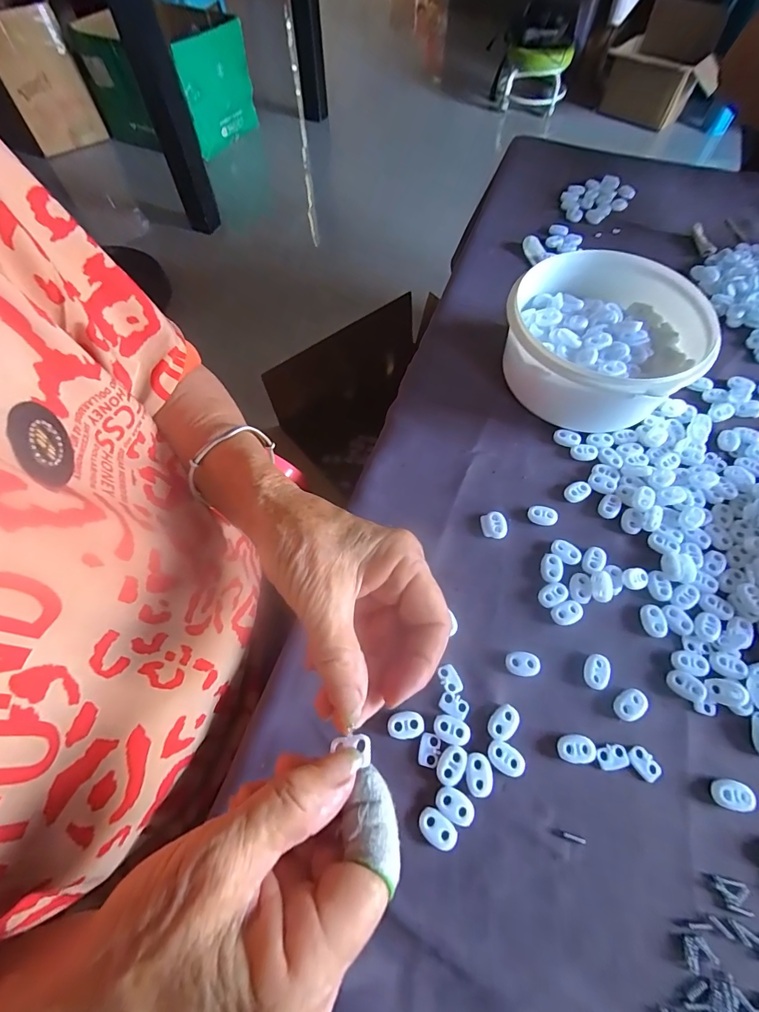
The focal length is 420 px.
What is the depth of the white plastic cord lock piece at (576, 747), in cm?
26.0
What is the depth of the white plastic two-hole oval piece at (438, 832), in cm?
24.1
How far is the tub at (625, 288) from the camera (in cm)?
37.0
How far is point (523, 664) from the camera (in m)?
0.28
